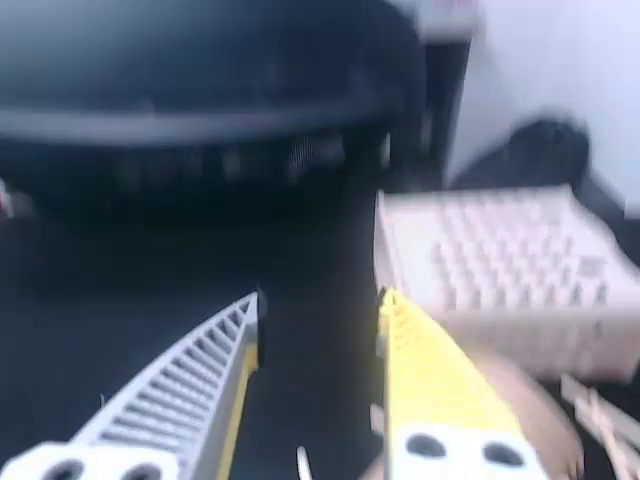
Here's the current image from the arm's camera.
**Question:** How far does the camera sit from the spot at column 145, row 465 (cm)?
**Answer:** Around 7.0 cm.

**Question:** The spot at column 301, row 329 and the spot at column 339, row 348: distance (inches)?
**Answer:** Around 1.6 in.

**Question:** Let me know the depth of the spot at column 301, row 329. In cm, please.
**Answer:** Around 40.1 cm.

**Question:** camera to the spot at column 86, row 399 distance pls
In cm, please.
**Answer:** Around 34.6 cm.

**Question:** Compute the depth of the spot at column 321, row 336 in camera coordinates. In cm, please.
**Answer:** Around 39.3 cm.

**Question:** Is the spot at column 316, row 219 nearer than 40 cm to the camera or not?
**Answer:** No.

